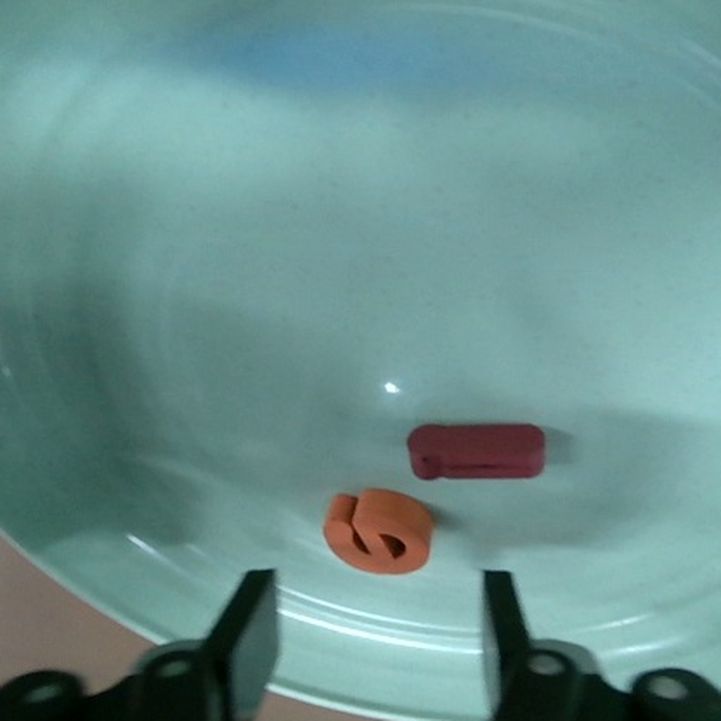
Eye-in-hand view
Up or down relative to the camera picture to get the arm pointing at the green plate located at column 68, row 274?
up
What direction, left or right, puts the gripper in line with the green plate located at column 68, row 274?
left
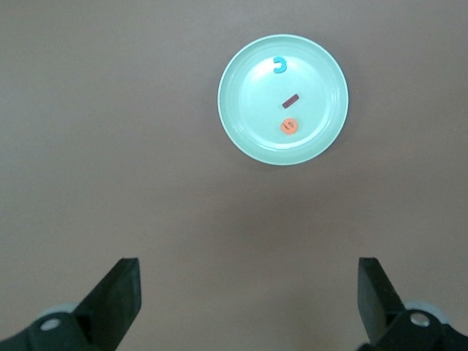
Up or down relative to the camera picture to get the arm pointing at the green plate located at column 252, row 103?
up
